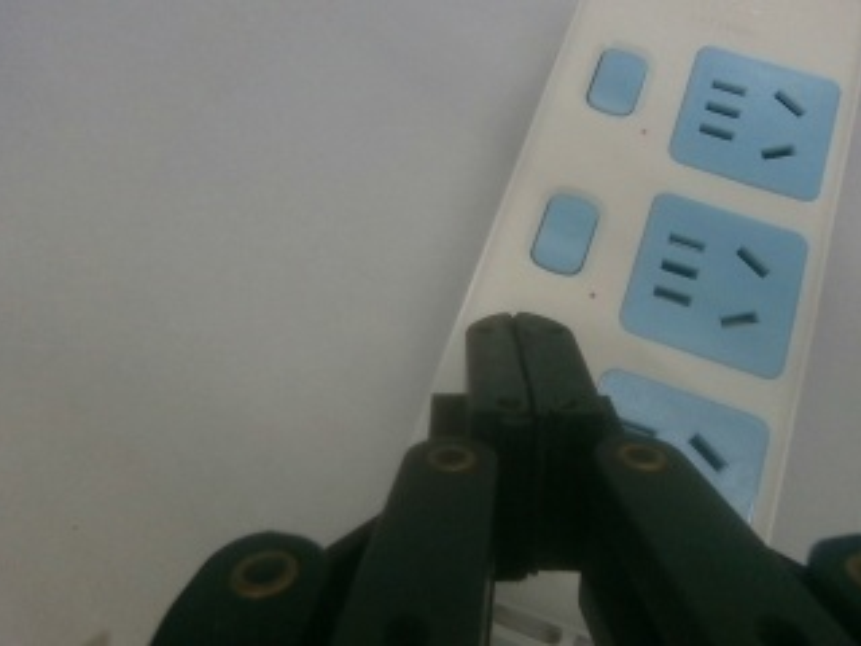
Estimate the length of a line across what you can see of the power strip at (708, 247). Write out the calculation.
Physical size ≈ 7.0 cm
Edge pixels: (500, 205), (822, 270)
Apparent size = √((822 − 500)² + (270 − 205)²) = 328 px
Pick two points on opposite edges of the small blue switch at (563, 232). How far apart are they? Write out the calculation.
Physical size ≈ 1.1 cm
Edge pixels: (543, 225), (591, 243)
Apparent size = √((591 − 543)² + (243 − 225)²) = 51 px
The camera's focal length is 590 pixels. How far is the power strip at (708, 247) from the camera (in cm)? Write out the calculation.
Distance from the camera = focal length × physical size ÷ apparent size = 590 × 7.0 ÷ 328 = 12.6 cm
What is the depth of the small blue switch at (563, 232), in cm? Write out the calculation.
Distance from the camera = focal length × physical size ÷ apparent size = 590 × 1.1 ÷ 51 = 12.7 cm
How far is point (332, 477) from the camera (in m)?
0.141
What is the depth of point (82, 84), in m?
0.173
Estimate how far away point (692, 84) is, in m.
0.137
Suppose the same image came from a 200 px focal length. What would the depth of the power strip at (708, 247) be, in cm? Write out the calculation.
Distance from the camera = focal length × physical size ÷ apparent size = 200 × 7.0 ÷ 328 = 4.3 cm
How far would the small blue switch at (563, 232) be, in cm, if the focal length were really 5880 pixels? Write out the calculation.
Distance from the camera = focal length × physical size ÷ apparent size = 5880 × 1.1 ÷ 51 = 126.8 cm
